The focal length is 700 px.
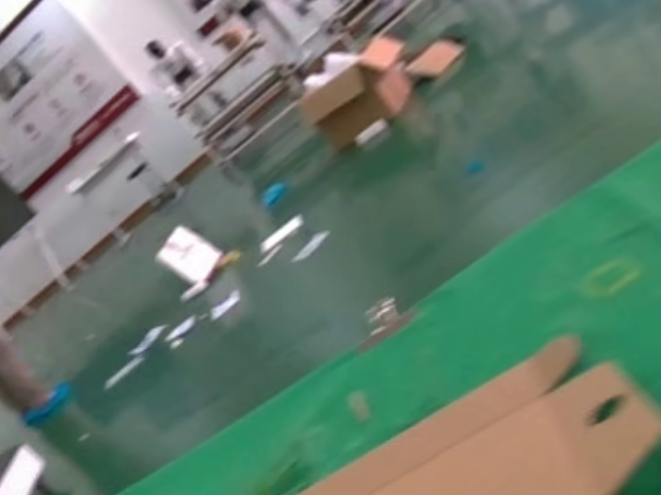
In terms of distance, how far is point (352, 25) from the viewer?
6.717 metres

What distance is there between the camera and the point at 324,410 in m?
0.689

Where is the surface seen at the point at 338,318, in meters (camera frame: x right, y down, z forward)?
(0.028, 0.287, 2.803)

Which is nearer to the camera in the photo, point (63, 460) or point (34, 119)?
point (63, 460)

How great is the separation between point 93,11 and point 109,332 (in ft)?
12.122

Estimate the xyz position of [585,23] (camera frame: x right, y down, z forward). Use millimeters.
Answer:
(1281, -1128, 3840)

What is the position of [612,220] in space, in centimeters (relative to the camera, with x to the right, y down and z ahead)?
(24.3, -2.1, 64.5)

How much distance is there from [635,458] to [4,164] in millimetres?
7788

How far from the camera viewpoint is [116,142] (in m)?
7.279

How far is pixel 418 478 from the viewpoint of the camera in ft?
1.675

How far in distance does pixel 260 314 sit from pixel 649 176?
2.775 meters

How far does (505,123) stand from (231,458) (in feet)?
9.663

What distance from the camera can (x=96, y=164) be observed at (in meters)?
7.304

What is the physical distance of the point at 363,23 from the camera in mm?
6754

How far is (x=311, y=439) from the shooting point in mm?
660

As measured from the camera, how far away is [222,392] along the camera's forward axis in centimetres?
289.4

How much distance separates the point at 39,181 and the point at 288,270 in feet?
15.566

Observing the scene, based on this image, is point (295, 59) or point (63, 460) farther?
point (295, 59)

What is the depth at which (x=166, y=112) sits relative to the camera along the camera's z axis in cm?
727.4

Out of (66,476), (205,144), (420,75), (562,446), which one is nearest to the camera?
(562,446)

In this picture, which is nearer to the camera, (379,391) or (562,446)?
(562,446)

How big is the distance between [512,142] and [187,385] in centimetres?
182.2

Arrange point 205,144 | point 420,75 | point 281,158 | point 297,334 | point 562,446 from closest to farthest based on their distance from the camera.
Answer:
1. point 562,446
2. point 297,334
3. point 420,75
4. point 281,158
5. point 205,144
